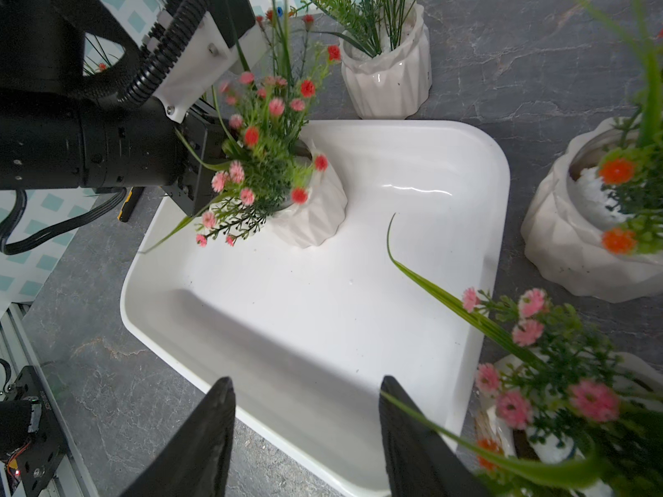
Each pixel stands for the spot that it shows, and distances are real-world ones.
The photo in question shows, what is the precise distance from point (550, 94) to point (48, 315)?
0.79 meters

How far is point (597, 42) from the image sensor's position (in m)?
0.28

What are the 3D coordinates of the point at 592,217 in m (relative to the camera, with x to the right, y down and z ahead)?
(0.147, -0.017, 0.172)

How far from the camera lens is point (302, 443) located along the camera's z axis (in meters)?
0.19

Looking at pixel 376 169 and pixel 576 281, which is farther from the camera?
pixel 376 169

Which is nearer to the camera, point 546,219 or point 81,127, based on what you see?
point 81,127

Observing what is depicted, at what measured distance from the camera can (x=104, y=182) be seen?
16.5 cm

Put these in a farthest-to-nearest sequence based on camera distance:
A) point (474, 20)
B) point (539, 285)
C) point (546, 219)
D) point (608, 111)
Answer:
1. point (474, 20)
2. point (608, 111)
3. point (539, 285)
4. point (546, 219)

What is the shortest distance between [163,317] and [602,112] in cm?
47.6

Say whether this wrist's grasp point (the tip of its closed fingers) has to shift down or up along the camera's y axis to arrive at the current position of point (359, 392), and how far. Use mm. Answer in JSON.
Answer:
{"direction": "down", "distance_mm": 67}

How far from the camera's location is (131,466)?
305 mm

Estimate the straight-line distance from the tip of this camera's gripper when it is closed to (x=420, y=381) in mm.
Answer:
166

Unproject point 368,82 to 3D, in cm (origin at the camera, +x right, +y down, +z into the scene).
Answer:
(3.6, -15.7, 28.2)

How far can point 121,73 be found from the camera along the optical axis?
0.471 feet

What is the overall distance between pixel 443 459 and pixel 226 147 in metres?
0.19

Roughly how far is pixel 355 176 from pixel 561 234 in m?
0.18

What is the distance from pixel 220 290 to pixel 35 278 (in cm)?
55.1

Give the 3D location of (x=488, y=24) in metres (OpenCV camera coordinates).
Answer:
(0.176, -0.237, 0.326)

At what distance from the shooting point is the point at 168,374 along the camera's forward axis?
1.072 feet

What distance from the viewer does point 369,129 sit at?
0.802ft

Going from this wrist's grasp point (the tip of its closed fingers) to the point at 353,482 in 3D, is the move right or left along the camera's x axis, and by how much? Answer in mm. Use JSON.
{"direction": "right", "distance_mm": 20}

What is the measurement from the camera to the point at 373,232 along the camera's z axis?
28.9 cm

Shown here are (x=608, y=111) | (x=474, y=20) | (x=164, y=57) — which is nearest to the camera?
(x=164, y=57)

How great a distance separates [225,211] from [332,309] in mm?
134

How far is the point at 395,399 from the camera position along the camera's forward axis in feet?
0.28

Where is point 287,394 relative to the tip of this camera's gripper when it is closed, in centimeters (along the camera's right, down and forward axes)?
(-3.3, 7.6, 15.8)
